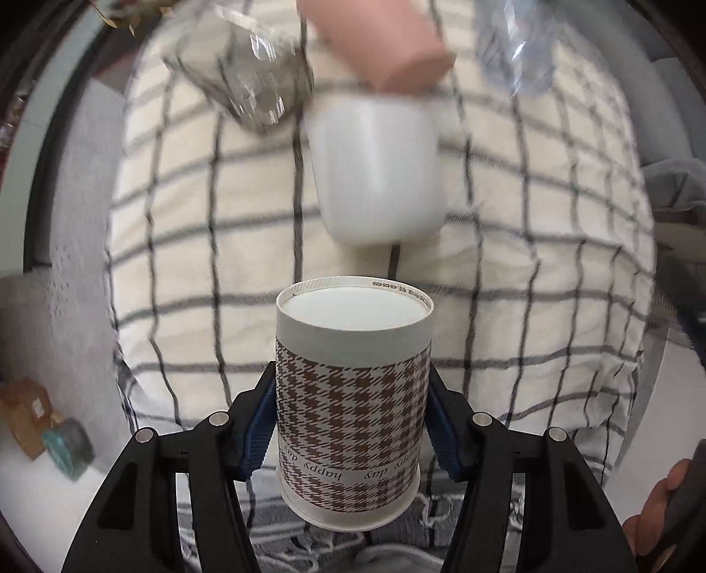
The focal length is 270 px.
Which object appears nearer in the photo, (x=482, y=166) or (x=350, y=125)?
(x=350, y=125)

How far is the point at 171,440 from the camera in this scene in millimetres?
63

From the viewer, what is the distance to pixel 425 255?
0.617 ft

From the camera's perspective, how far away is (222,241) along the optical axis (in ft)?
0.61

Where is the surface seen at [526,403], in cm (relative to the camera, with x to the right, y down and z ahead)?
(16.9, 10.0, 20.7)

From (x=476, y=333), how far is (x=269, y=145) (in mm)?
217

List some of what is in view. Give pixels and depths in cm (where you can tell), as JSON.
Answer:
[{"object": "checked cloth", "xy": [529, 264], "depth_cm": 18.8}, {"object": "paper cup", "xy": [353, 396], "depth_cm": 7.3}, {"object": "pink cup", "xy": [379, 39]}, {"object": "smoky glass", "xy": [242, 74]}, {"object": "white cup", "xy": [375, 172], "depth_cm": 13.6}]

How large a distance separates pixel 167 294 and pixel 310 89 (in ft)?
0.67

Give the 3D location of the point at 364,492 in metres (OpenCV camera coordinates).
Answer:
(0.005, 0.070, 0.080)

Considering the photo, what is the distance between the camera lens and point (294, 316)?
78 millimetres

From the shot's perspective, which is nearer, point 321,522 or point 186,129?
point 321,522

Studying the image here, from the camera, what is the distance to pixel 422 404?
0.285 ft

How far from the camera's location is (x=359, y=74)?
0.531 feet

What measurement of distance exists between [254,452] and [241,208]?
0.17 meters

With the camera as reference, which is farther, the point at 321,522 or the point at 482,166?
the point at 482,166

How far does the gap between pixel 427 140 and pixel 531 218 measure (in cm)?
11.9

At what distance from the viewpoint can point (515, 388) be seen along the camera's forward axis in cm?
20.4

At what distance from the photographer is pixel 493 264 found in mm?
189
